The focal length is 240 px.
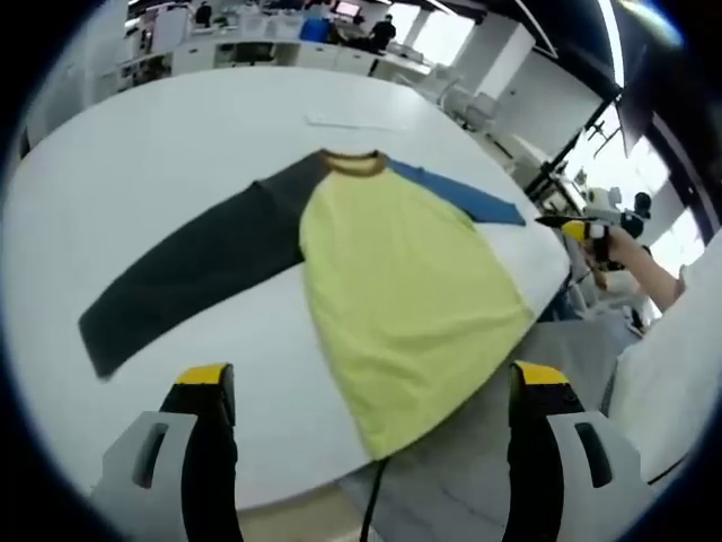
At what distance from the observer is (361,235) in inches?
12.68

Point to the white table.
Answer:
(169, 147)

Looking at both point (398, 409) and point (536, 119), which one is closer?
point (398, 409)

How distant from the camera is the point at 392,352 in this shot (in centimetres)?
24.8

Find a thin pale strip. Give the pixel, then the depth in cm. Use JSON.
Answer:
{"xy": [355, 122], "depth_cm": 52.8}

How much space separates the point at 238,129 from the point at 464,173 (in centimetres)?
56.8

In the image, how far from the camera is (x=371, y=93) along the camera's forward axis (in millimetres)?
747

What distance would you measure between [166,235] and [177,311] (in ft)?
0.35

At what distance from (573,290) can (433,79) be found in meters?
2.37

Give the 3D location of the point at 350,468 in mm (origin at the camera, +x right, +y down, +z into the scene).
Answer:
(-20, 193, 168)

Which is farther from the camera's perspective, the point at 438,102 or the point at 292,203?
the point at 438,102

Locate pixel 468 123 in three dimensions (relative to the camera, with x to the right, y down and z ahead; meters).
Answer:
(1.459, -2.122, 2.910)

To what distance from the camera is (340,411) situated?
0.652 ft

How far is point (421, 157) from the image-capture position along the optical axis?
0.54 meters

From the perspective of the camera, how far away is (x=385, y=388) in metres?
0.22

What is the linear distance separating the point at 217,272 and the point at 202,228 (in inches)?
2.70

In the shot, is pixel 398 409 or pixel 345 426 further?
pixel 398 409

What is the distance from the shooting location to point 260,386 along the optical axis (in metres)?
0.18

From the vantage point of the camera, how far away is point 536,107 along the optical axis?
3003 millimetres
